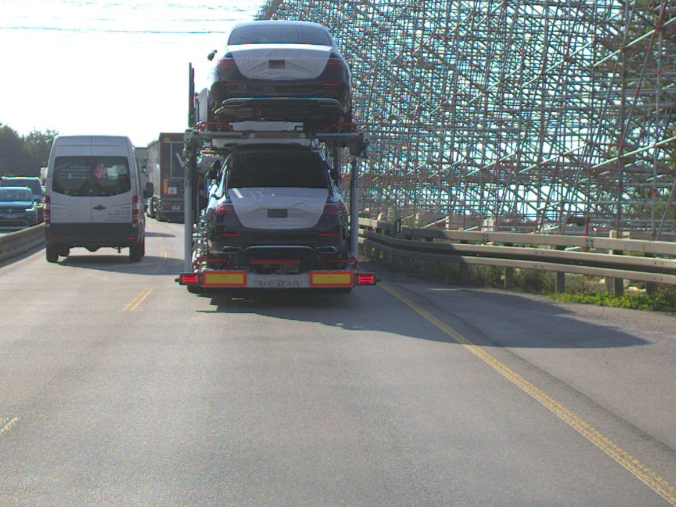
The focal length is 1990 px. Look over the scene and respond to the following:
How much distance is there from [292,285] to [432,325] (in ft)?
10.1

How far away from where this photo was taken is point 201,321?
23.2 m

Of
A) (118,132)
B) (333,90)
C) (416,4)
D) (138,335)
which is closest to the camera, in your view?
(138,335)

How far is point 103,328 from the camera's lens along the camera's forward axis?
21.7 metres

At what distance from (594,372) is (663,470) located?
5.79 m

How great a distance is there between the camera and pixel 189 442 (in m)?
12.0

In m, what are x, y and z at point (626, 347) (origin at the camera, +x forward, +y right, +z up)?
(19.53, 2.82, -0.92)

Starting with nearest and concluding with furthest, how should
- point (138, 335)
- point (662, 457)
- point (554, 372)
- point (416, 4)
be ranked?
1. point (662, 457)
2. point (554, 372)
3. point (138, 335)
4. point (416, 4)

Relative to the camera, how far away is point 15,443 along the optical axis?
39.1 ft

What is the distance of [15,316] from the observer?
2357cm

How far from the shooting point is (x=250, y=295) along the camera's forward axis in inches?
1125

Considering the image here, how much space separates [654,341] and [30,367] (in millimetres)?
6716

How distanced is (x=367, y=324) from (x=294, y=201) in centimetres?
283

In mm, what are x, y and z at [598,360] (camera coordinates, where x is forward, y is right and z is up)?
(18062, 2354, -957)

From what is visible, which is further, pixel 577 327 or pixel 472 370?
pixel 577 327

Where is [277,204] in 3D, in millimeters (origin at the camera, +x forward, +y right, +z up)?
(25060, -759, 613)

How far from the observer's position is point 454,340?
20383mm

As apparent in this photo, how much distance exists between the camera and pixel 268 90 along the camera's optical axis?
25.1 m

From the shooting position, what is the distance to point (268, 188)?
25.5 meters

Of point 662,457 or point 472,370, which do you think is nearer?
point 662,457

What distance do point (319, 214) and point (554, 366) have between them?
8110 mm

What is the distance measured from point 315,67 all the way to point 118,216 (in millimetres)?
15414

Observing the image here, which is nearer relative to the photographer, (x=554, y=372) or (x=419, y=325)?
(x=554, y=372)
